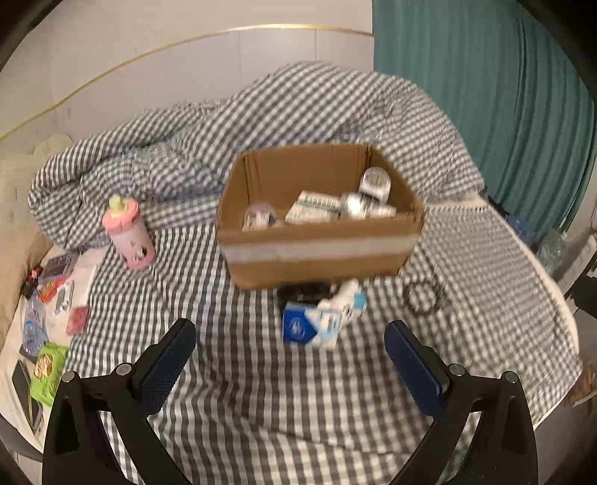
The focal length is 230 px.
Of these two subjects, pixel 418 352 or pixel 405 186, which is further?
pixel 405 186

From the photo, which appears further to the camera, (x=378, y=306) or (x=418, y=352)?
(x=378, y=306)

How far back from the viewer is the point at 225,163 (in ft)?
1.345

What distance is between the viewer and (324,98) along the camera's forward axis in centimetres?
37.5

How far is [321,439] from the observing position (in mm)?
198

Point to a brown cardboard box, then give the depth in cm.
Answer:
(320, 254), 29.9 cm

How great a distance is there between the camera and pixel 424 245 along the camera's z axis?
1.341ft

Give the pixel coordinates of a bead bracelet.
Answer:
(423, 296)

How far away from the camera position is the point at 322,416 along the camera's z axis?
22.2 cm

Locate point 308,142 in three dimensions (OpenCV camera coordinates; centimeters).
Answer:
(3.1, -21.9, 41.3)

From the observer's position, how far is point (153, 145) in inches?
17.02

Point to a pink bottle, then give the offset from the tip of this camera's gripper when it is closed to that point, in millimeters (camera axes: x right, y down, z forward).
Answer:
(128,232), offset (-302, -75, 218)

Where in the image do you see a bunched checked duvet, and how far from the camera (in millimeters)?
[298,119], 384 millimeters

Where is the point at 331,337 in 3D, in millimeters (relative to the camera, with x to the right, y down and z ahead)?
(50, 105, 278)

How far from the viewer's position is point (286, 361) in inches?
11.01

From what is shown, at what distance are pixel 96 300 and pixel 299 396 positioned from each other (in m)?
0.424

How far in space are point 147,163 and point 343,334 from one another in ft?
1.667

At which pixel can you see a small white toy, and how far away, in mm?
[344,298], 301 mm

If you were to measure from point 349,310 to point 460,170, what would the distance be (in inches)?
20.07

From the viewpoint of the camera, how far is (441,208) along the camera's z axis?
0.490 m

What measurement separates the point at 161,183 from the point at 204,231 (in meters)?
0.142

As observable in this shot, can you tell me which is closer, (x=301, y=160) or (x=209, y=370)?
(x=209, y=370)
